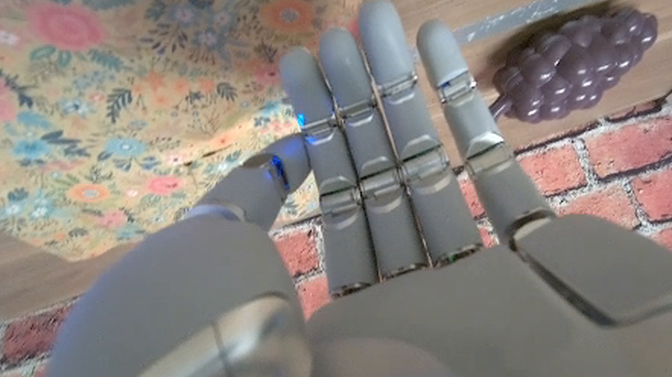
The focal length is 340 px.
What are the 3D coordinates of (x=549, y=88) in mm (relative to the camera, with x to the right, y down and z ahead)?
(145, -62, 221)

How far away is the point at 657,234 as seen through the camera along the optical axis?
1.331ft

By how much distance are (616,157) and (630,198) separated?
0.054m

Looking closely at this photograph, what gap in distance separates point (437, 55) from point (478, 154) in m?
0.035

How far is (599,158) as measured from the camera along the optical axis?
17.50 inches

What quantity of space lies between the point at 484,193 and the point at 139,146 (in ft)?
0.596

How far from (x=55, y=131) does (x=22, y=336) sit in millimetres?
524

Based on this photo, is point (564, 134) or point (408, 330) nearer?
point (408, 330)

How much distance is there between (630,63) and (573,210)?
0.894ft

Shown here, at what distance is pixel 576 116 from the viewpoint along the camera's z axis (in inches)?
16.63

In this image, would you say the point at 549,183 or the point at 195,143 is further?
the point at 549,183

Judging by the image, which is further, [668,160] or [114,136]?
[668,160]

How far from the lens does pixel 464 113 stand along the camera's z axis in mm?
107

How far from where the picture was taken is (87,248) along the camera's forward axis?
0.276m

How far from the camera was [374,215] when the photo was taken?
10.6cm

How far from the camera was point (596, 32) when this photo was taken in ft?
0.709

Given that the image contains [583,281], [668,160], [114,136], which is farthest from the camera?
[668,160]

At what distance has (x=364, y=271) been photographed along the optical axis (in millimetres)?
100

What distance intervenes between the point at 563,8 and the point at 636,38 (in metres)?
0.051

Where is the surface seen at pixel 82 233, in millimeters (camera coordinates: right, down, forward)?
(-181, 30, 256)

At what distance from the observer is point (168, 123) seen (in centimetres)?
18.9

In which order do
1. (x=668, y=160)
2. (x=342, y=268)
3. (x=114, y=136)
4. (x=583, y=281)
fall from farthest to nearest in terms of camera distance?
(x=668, y=160) → (x=114, y=136) → (x=342, y=268) → (x=583, y=281)

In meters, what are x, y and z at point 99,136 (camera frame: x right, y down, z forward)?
(-0.119, -0.024, 0.180)
